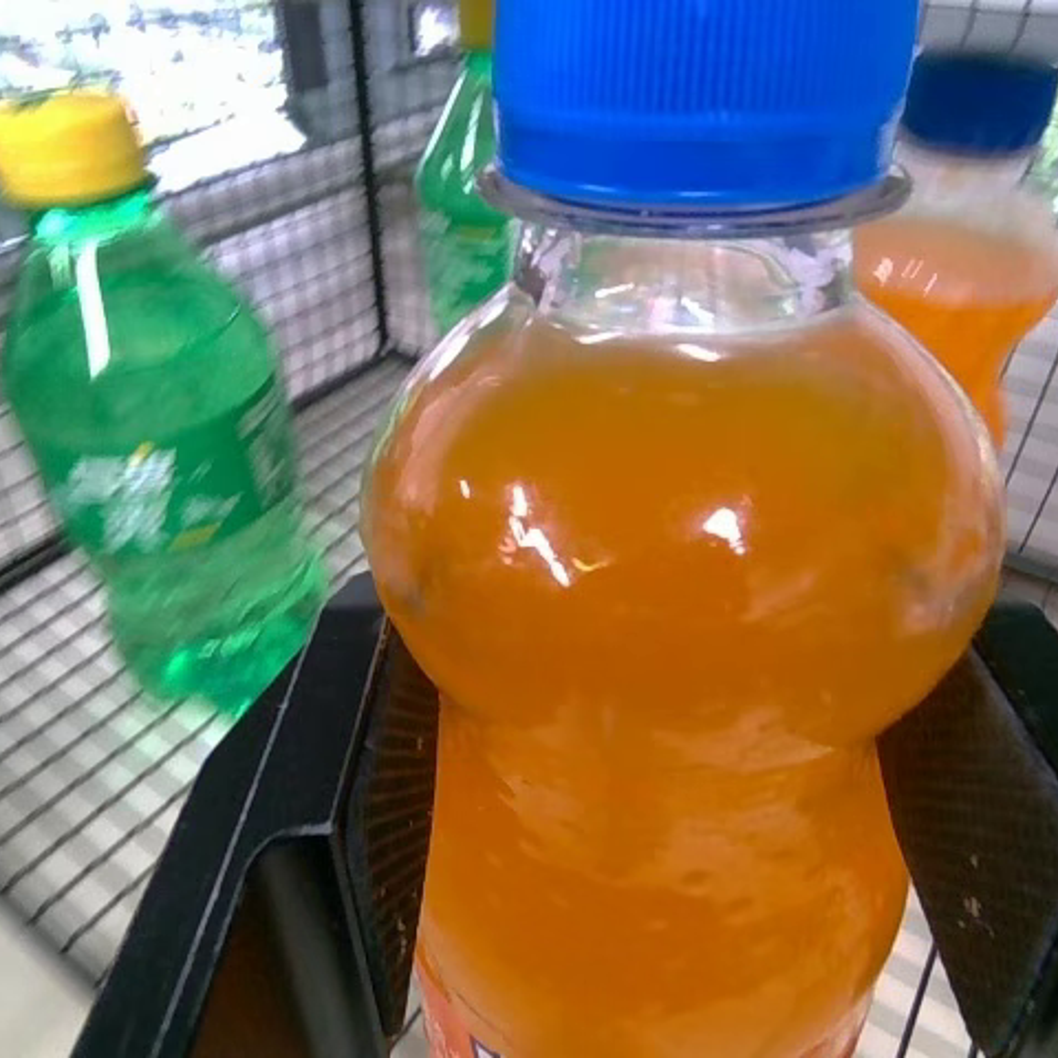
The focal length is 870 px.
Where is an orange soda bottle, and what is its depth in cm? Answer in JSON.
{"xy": [682, 512], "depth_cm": 6.1}
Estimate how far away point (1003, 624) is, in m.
0.075
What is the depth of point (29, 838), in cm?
22.8
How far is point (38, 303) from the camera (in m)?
0.189
